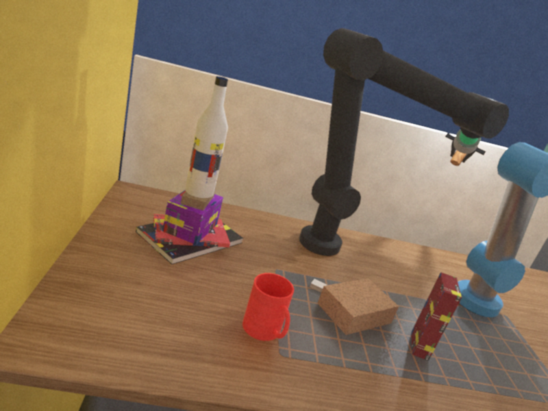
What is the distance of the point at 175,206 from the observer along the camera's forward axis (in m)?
1.136

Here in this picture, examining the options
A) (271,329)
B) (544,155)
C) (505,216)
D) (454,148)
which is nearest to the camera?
(271,329)

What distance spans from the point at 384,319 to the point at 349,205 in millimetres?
347

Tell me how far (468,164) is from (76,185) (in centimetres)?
128.6

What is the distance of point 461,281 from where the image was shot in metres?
1.334

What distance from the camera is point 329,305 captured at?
3.523 ft

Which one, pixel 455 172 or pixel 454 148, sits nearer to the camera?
pixel 454 148

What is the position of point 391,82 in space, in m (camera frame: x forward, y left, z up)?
(1.127, -0.297, 0.311)

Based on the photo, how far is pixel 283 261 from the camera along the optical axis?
4.106ft

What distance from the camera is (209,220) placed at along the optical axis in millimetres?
1196

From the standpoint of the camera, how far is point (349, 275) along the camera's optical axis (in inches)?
50.18

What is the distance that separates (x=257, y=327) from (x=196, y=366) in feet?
0.496

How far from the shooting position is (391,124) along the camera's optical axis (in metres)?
1.524

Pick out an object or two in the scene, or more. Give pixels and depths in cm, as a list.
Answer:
- bottle (208,144): 108.6 cm
- mug (268,307): 90.7 cm
- box (435,316): 97.5 cm

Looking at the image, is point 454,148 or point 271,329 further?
point 454,148

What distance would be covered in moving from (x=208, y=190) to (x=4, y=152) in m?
0.536

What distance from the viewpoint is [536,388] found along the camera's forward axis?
1.030m

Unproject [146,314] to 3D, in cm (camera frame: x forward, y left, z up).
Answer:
(92.7, 26.4, -22.7)
